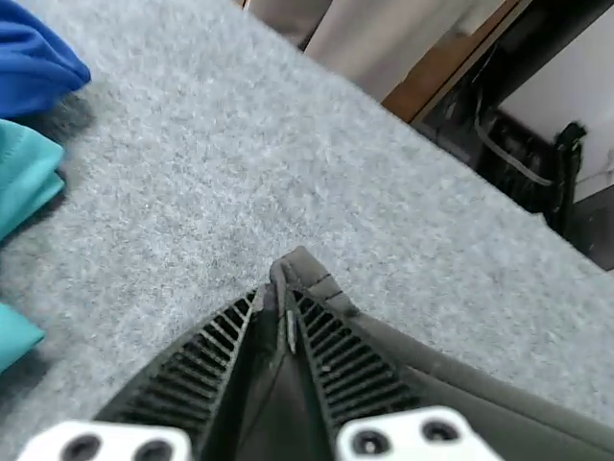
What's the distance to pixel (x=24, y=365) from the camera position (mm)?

Approximately 180 mm

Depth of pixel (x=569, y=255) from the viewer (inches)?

Approximately 12.1 in

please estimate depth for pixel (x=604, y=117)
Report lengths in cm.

Approximately 102.8 cm

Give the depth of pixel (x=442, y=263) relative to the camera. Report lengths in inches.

Approximately 10.7 in

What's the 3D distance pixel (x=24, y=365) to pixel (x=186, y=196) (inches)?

Approximately 4.2 in

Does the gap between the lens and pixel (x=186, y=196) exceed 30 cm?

No

